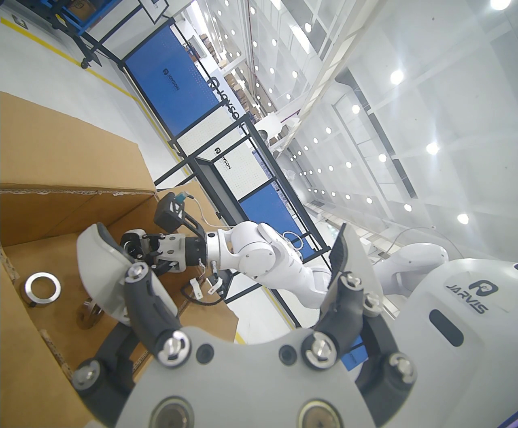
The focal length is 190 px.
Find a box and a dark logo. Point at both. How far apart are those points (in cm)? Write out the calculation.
Box: pixel (67, 174), depth ≈ 24.1 cm
Dark logo: pixel (166, 71), depth ≈ 280.3 cm
Difference in the image plane ≈ 234.1 cm
Depth difference = 280.3 - 24.1 = 256.2 cm
Total distance = sqrt(difference in the image plane^2 + depth difference^2) = sqrt(234.1^2 + 256.2^2) = 347.0 cm
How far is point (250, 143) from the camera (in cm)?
299.8
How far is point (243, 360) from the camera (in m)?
0.05
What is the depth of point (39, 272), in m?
0.28
